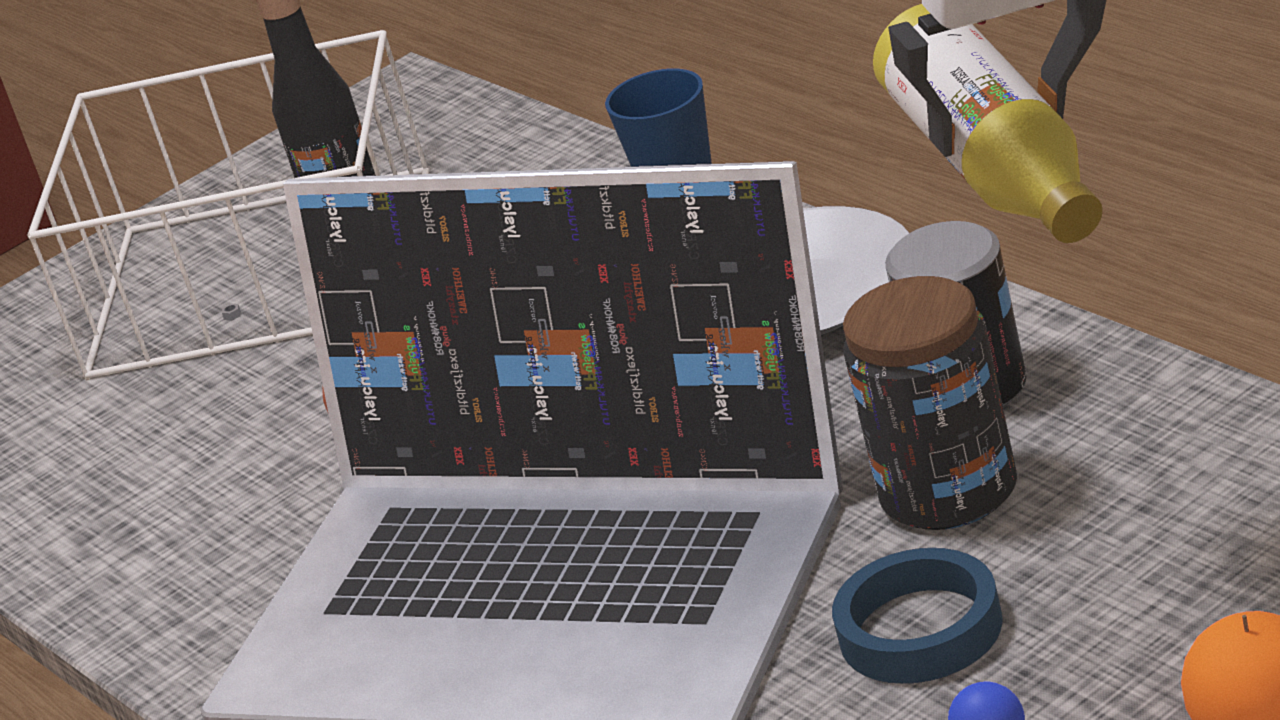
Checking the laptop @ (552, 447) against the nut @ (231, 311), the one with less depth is the laptop.
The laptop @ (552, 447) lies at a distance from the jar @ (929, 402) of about 1 foot.
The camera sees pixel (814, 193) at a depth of 12 feet.
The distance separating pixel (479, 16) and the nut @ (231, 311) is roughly 7 feet.
